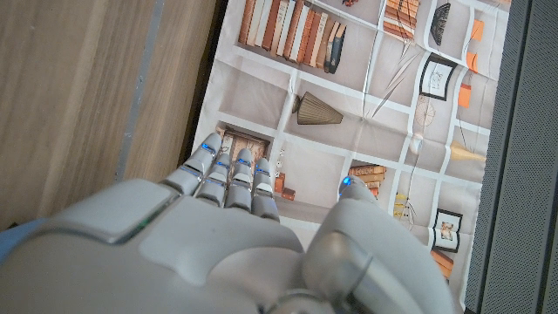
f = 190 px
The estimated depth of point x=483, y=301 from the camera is 102.7 centimeters.
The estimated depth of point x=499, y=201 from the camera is 102.1 centimeters.
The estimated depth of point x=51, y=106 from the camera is 13.3 centimeters.
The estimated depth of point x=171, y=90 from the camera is 31.8 centimeters.
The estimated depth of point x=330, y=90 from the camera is 49.4 centimeters.
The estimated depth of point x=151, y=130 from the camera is 28.3 centimeters.
